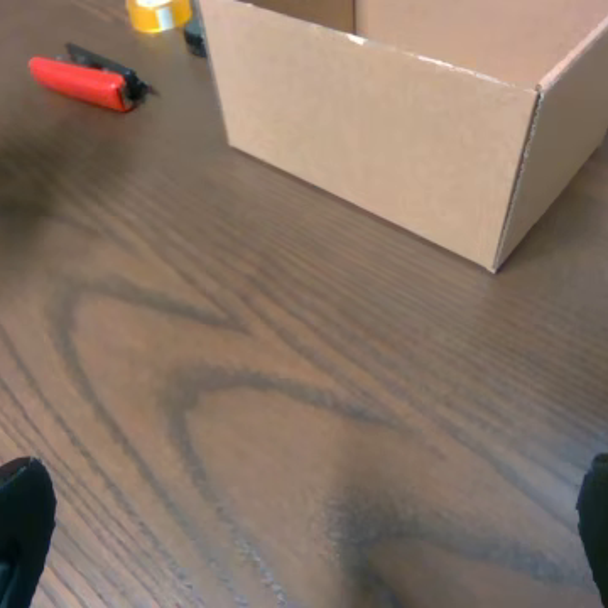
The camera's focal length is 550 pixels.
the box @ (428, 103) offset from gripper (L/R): 5 cm right
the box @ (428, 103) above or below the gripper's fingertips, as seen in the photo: above
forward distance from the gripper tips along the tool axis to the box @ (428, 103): 17 cm
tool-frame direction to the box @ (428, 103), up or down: up
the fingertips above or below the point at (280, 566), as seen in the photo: above
